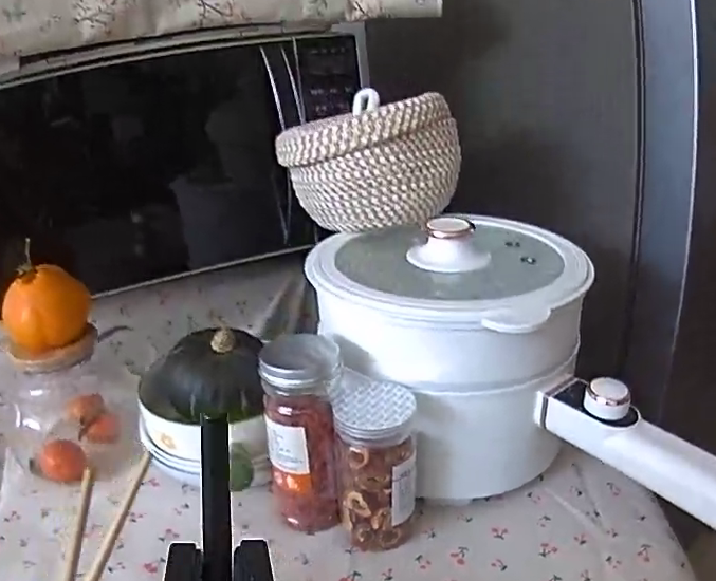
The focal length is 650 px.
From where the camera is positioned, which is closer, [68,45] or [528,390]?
[528,390]

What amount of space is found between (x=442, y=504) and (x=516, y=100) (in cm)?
48.0

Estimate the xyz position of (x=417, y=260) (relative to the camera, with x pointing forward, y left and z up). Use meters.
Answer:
(0.521, -0.048, 0.024)

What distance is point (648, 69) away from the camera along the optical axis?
570 mm

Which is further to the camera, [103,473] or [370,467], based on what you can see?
[103,473]

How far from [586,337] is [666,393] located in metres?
0.125

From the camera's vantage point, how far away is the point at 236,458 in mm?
465

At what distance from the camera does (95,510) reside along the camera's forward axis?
1.632 ft

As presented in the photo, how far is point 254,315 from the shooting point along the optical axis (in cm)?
77.6

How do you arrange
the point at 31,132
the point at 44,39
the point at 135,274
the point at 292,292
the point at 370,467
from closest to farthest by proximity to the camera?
the point at 370,467 → the point at 44,39 → the point at 31,132 → the point at 135,274 → the point at 292,292

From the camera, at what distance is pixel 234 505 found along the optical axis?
1.681 feet

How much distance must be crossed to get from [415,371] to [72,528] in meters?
0.307

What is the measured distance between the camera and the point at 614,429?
42.4 centimetres

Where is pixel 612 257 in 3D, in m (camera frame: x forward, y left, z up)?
(0.674, -0.278, 0.043)

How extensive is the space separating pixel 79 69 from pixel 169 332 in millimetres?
318

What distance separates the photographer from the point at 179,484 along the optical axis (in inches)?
21.17

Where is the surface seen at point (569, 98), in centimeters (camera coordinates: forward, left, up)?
(67.5, -23.8, 21.4)

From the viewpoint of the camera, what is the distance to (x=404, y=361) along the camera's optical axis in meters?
0.455

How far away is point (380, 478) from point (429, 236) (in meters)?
0.196

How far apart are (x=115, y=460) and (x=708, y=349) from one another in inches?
25.10

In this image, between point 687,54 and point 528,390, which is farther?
point 687,54

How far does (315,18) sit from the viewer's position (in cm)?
63.8

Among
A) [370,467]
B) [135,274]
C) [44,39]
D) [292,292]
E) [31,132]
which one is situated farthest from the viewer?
[292,292]
